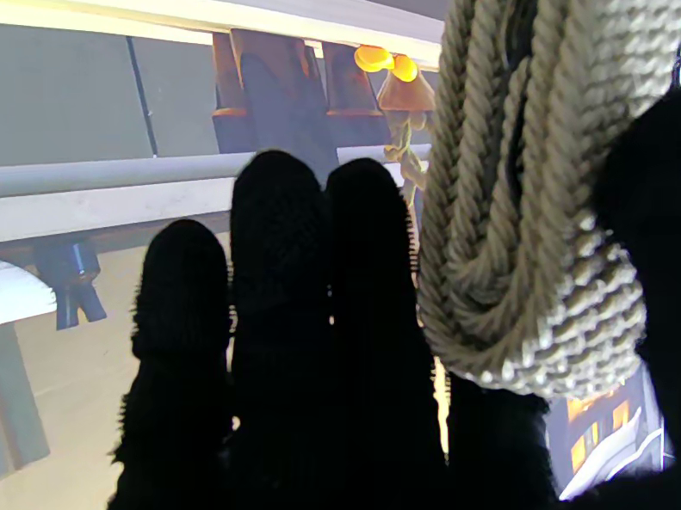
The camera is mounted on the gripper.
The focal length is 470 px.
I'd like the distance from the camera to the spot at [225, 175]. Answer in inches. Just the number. 15.3
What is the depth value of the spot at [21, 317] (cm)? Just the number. 29.8
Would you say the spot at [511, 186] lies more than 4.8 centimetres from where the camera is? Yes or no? yes
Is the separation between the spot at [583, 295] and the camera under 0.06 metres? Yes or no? no
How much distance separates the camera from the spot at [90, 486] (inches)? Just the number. 12.3
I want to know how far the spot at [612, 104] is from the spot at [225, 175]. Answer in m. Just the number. 0.342
